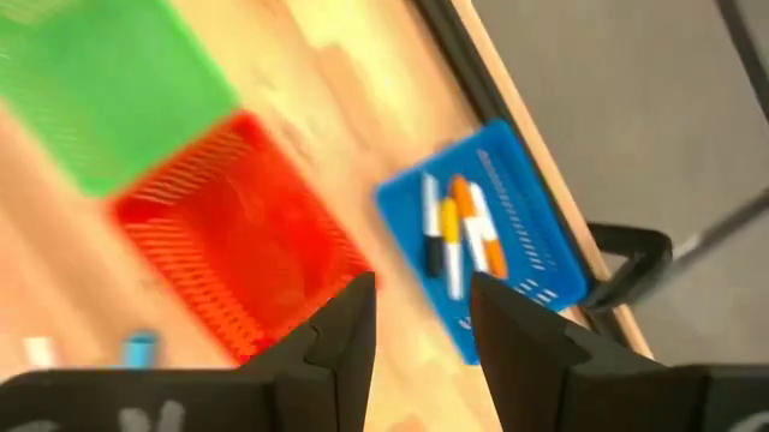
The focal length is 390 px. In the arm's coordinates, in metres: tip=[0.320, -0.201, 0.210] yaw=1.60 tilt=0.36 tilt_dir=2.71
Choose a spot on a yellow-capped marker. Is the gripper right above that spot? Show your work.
Yellow-capped marker: pixel (449, 214)
Spot straight below the gripper: (355, 230)
Error right in the picture ≈ 0.078 m
Error up in the picture ≈ 0.014 m
Picture right, in the arm's axes = (cos(yaw), sin(yaw)) = (cos(1.60), sin(1.60)) = (-0.029, 1.000)
Picture up, in the arm's axes = (-sin(yaw), cos(yaw)) = (-1.000, -0.029)
Move = error right × picture right + error up × picture up = 0.078 × (-0.029, 1.000) + 0.014 × (-1.000, -0.029) = (-0.016, 0.078) m
Goal = tip + move = (0.320, -0.201) + (-0.016, 0.078) = (0.304, -0.123) m
Distance to move = √((-0.016)² + 0.078²) = 0.080 m
Lined up (within 0.02 m)? 0.080 ≥ 0.02, so no
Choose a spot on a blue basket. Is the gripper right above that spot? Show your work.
Blue basket: pixel (487, 157)
Spot straight below the gripper: (355, 230)
Error right in the picture ≈ 0.111 m
Error up in the picture ≈ 0.061 m
Picture right, in the arm's axes = (cos(yaw), sin(yaw)) = (cos(1.60), sin(1.60)) = (-0.029, 1.000)
Picture up, in the arm's axes = (-sin(yaw), cos(yaw)) = (-1.000, -0.029)
Move = error right × picture right + error up × picture up = 0.111 × (-0.029, 1.000) + 0.061 × (-1.000, -0.029) = (-0.064, 0.109) m
Goal = tip + move = (0.320, -0.201) + (-0.064, 0.109) = (0.256, -0.092) m
Distance to move = √((-0.064)² + 0.109²) = 0.126 m
Lined up (within 0.02 m)? 0.126 ≥ 0.02, so no
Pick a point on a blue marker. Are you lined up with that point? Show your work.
Blue marker: pixel (139, 347)
Spot straight below the gripper: (355, 230)
Error right in the picture ≈ -0.163 m
Error up in the picture ≈ -0.084 m
Picture right, in the arm's axes = (cos(yaw), sin(yaw)) = (cos(1.60), sin(1.60)) = (-0.029, 1.000)
Picture up, in the arm's axes = (-sin(yaw), cos(yaw)) = (-1.000, -0.029)
Move = error right × picture right + error up × picture up = -0.163 × (-0.029, 1.000) + (-0.084) × (-1.000, -0.029) = (0.089, -0.161) m
Goal = tip + move = (0.320, -0.201) + (0.089, -0.161) = (0.409, -0.362) m
Distance to move = √(0.089² + (-0.161)²) = 0.184 m
Lined up (within 0.02 m)? 0.184 ≥ 0.02, so no
